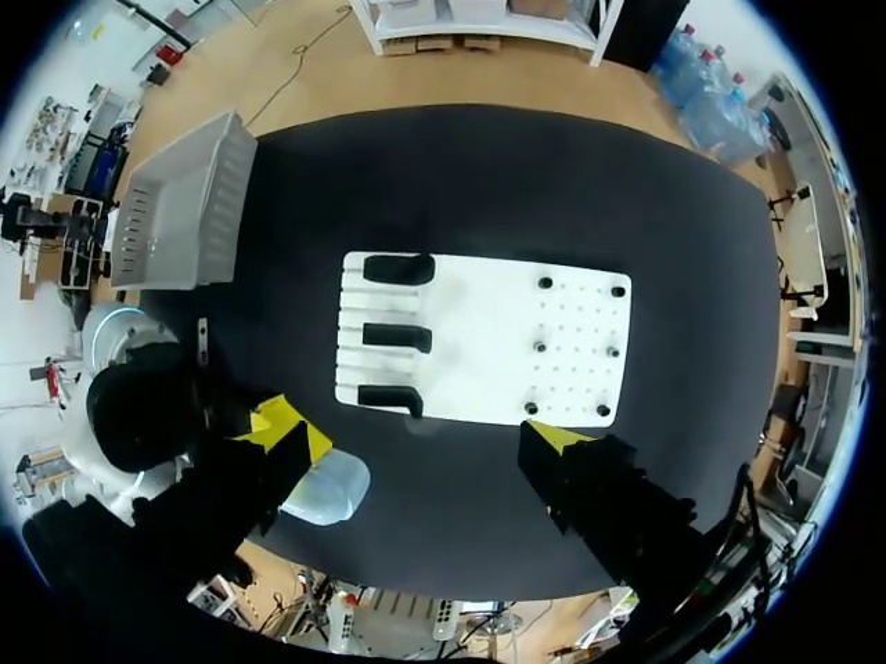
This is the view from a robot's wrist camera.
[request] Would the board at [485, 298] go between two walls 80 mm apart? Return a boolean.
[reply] false
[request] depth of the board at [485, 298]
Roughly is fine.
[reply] approx. 27 cm
